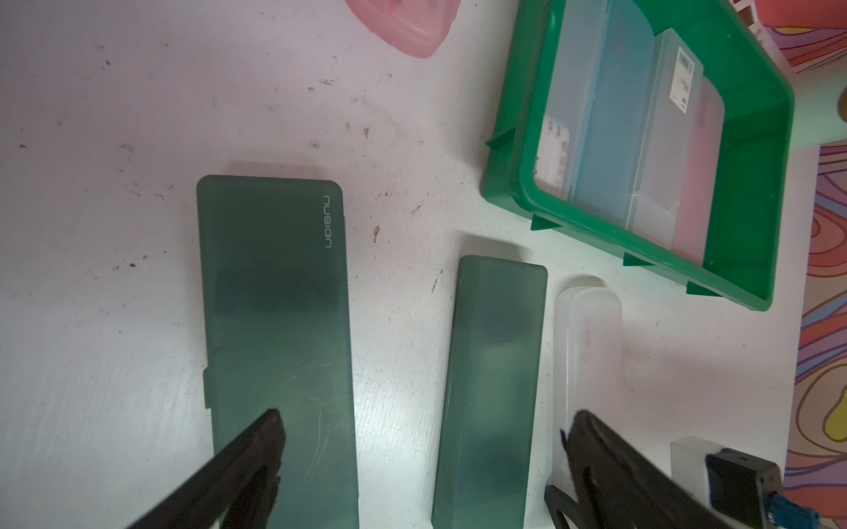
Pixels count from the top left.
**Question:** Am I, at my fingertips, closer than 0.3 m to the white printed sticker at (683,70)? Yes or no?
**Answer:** No

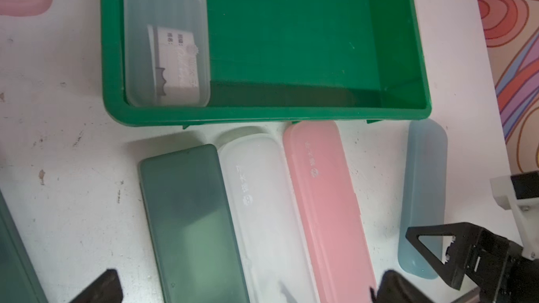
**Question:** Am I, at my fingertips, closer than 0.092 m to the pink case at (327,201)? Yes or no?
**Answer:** No

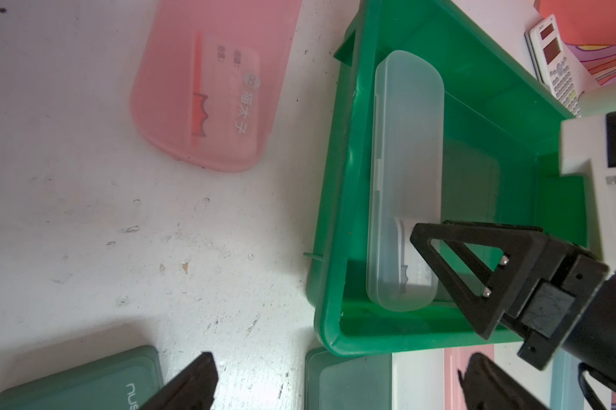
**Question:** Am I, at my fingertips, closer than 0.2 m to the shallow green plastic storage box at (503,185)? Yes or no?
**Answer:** No

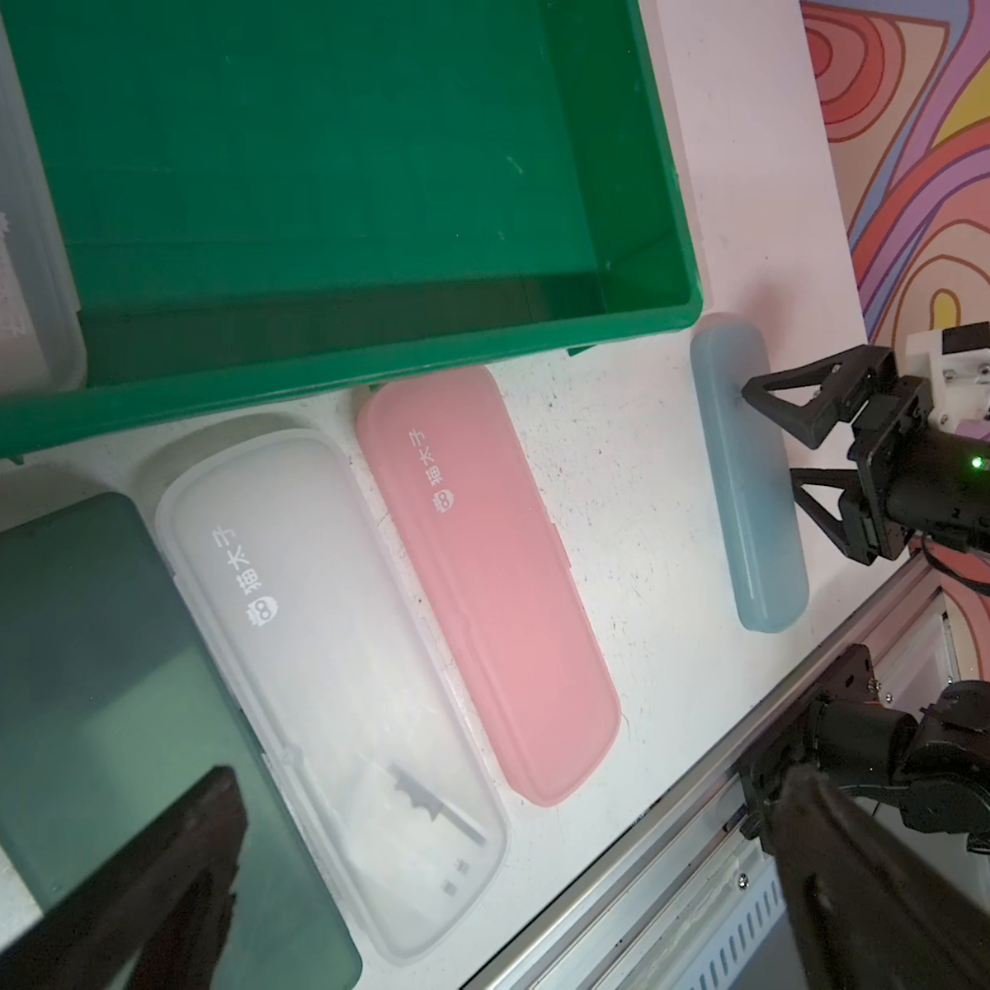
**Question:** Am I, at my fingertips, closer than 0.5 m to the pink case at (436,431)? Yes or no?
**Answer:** Yes

